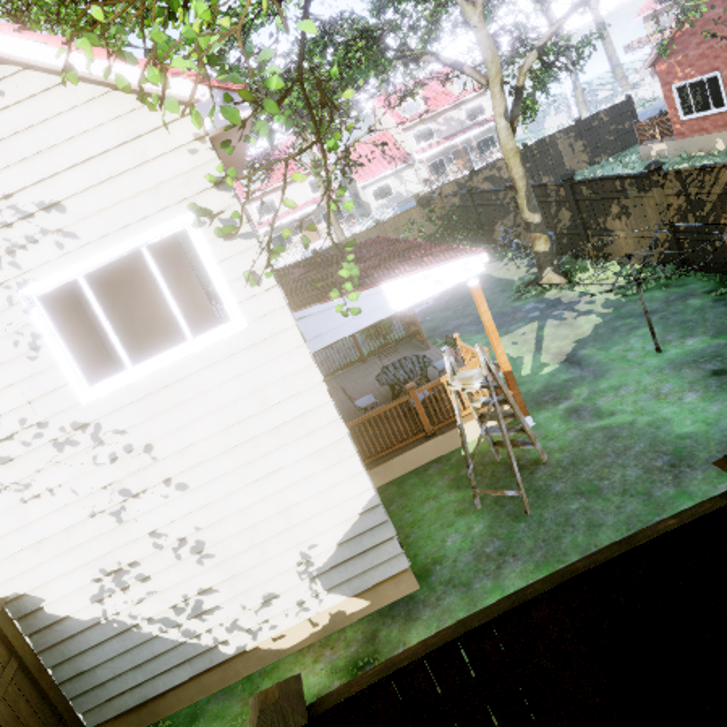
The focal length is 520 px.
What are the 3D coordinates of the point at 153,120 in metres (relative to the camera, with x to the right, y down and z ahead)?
(-2.15, -2.48, 4.84)

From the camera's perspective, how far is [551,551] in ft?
22.9

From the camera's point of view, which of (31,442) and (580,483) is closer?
(31,442)

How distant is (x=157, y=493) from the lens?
19.6 feet

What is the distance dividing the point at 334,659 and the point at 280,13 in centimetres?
685

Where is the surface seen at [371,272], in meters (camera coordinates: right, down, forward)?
(0.11, -1.63, 9.09)

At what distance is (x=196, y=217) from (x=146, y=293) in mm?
3529

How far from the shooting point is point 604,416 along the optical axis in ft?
29.2

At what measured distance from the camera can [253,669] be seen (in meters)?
6.94

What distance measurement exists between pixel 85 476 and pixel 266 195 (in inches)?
1577

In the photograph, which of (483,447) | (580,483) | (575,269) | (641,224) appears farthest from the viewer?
(575,269)

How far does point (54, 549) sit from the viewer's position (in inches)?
230

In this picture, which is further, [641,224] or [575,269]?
[575,269]

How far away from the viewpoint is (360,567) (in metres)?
6.87

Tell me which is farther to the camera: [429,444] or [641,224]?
[641,224]

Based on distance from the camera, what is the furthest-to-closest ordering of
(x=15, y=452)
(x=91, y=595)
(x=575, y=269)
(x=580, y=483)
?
(x=575, y=269) → (x=580, y=483) → (x=91, y=595) → (x=15, y=452)

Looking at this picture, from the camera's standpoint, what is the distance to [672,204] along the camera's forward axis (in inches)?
463

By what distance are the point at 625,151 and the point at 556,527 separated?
26040 mm

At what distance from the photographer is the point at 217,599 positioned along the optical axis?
652cm

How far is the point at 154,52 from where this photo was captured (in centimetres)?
344

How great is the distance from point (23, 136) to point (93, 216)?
3.27ft

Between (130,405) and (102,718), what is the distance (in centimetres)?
405

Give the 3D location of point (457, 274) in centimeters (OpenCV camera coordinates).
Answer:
(144, -144, 828)
